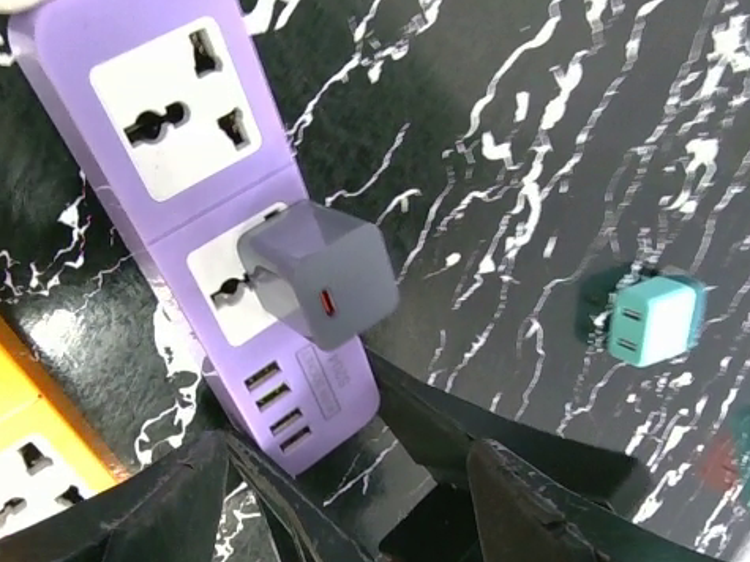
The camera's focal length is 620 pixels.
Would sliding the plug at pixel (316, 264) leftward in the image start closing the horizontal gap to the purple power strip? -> yes
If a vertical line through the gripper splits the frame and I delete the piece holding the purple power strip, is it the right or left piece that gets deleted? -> left
